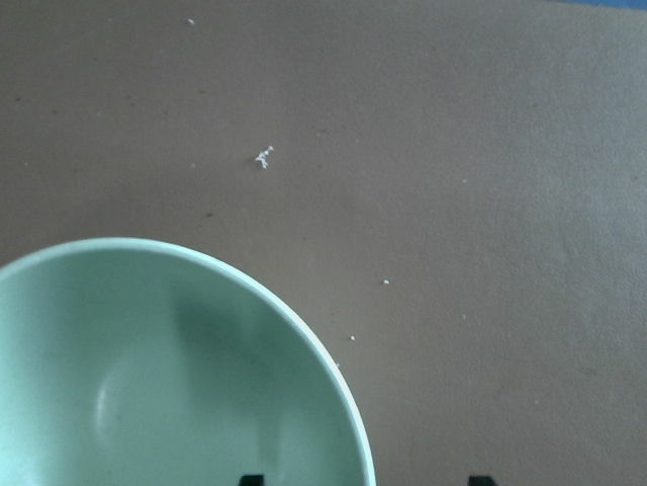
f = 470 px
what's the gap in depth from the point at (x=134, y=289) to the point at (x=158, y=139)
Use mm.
32 mm
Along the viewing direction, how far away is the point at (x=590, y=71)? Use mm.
169 mm
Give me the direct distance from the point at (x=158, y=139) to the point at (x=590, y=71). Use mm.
163 mm
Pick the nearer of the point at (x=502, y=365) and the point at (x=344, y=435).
the point at (x=344, y=435)
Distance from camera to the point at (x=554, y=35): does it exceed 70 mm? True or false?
true
